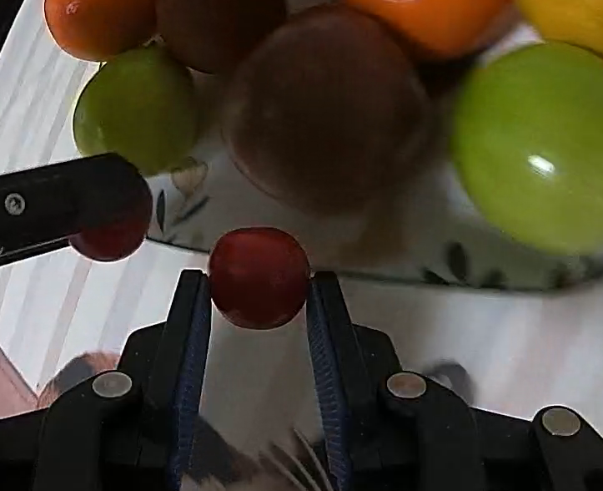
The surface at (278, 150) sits 14cm from the camera.
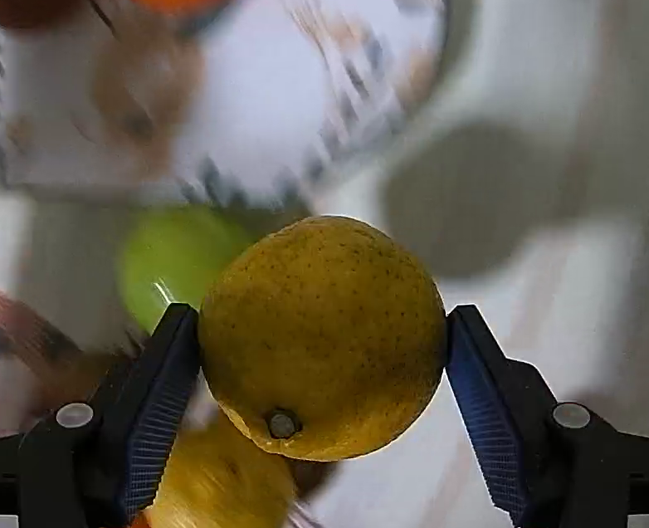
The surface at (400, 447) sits 20cm from the camera.
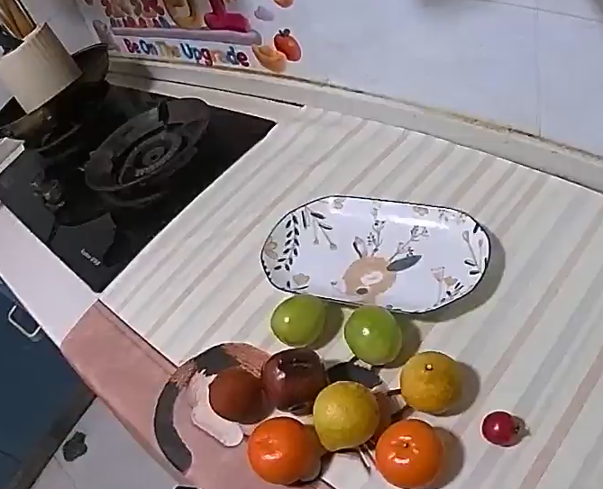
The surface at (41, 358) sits 151cm from the camera.
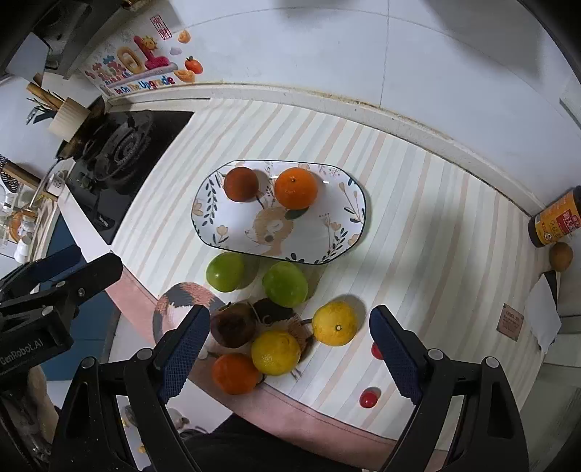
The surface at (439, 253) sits 29cm from the camera.
